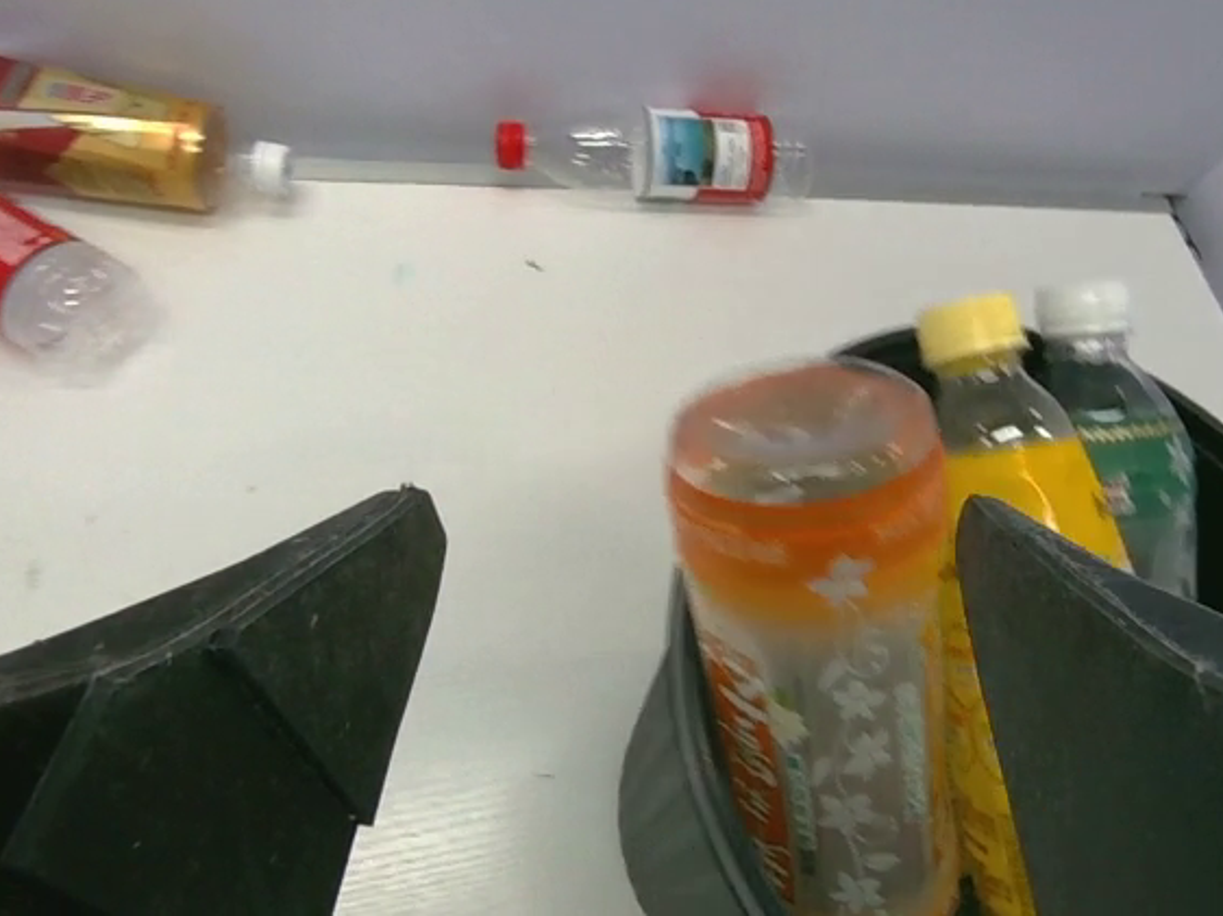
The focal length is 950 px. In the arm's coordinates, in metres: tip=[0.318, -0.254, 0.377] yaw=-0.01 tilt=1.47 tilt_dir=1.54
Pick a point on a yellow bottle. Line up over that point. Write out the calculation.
Yellow bottle: at (1008, 436)
Spot straight below the gripper: (523, 849)
Offset right in the picture ≈ 0.103 m
Offset up in the picture ≈ 0.070 m
Picture right, in the arm's axes = (cos(yaw), sin(yaw)) = (cos(-0.01), sin(-0.01)) = (1.000, -0.010)
Picture up, in the arm's axes = (-sin(yaw), cos(yaw)) = (0.010, 1.000)
Move = offset right × picture right + offset up × picture up = 0.103 × (1.000, -0.010) + 0.070 × (0.010, 1.000) = (0.104, 0.069) m
Goal = tip + move = (0.318, -0.254) + (0.104, 0.069) = (0.422, -0.185) m
Length of the move = √(0.104² + 0.069²) = 0.125 m
Lined up before the move (within 0.02 m)? 0.125 ≥ 0.02, so no
